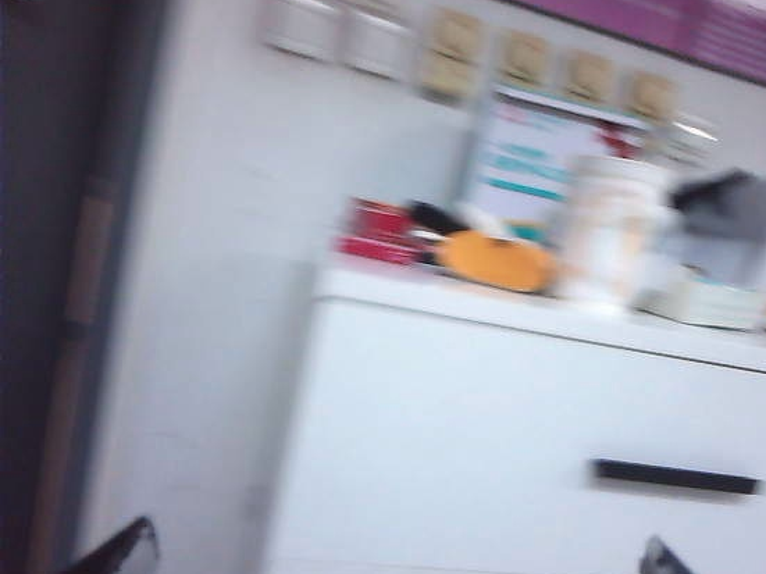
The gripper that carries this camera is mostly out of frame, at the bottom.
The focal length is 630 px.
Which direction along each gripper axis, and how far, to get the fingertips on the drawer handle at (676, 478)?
right: 17.6 cm, down: 28.4 cm, forward: 29.8 cm
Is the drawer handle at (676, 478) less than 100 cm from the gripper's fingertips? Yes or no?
yes
